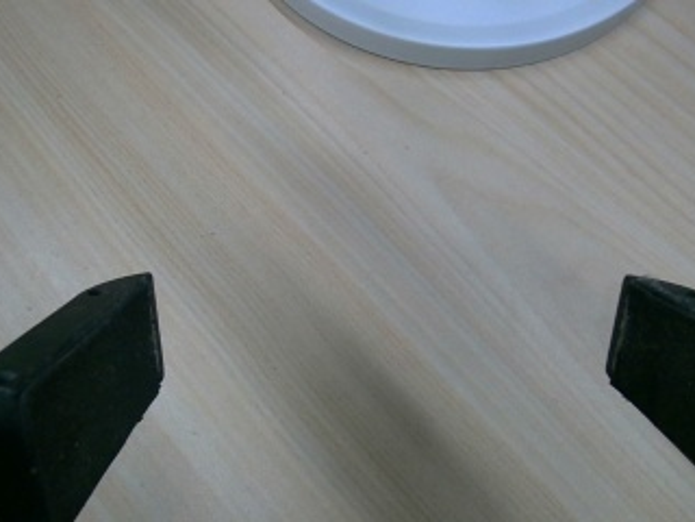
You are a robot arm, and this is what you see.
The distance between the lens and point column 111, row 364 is 7 centimeters.
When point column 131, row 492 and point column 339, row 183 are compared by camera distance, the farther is point column 339, row 183.
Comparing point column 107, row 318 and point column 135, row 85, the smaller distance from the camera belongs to point column 107, row 318.
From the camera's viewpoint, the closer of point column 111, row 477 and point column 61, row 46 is point column 111, row 477.
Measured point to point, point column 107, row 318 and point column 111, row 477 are 11 centimeters apart.
